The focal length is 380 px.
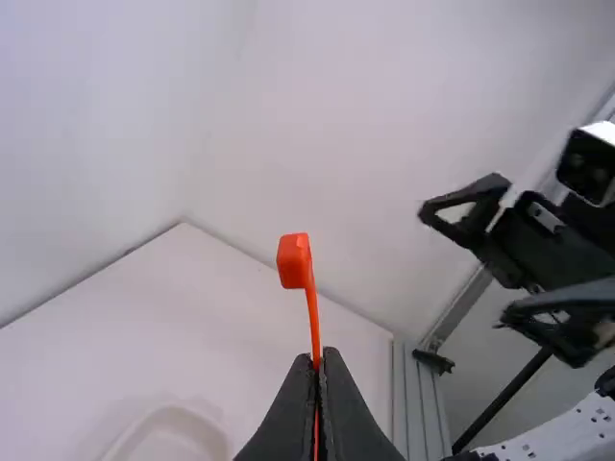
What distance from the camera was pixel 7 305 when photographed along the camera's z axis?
1.902 feet

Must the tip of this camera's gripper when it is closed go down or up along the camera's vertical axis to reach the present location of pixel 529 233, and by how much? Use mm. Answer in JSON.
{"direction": "up", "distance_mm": 35}

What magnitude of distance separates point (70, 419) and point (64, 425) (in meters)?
0.011

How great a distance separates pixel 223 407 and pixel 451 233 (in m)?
0.506

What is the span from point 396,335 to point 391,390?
0.716 ft

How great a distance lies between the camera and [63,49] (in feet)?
1.512

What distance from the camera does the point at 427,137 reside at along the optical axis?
88.5 cm

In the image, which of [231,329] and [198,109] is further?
[198,109]

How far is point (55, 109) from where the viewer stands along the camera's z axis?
490 millimetres

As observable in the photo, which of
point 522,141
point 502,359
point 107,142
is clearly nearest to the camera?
point 107,142

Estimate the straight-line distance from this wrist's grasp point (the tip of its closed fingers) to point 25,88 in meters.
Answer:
0.525

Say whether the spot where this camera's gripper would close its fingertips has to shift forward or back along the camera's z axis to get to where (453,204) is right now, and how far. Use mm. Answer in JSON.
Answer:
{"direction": "forward", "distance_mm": 175}

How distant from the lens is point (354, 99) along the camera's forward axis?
0.892m

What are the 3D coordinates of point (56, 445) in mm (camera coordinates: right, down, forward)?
(-329, 267, 471)

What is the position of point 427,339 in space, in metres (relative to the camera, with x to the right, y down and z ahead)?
(0.293, 0.278, 0.986)

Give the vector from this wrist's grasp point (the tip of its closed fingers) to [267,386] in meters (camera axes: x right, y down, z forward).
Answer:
(-0.091, 0.251, 0.604)

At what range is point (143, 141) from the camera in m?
0.717

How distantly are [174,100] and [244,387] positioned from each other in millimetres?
571

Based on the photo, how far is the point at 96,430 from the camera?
0.505 m

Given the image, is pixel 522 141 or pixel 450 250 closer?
pixel 522 141

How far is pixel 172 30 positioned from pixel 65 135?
261 mm

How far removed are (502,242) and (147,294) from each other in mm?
686

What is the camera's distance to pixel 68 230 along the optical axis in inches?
24.96

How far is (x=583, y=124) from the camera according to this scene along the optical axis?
2.616 feet

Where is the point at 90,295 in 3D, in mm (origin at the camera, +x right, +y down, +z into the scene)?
(-421, 115, 697)

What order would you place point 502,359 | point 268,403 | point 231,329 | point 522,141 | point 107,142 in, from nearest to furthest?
point 107,142 < point 268,403 < point 231,329 < point 522,141 < point 502,359
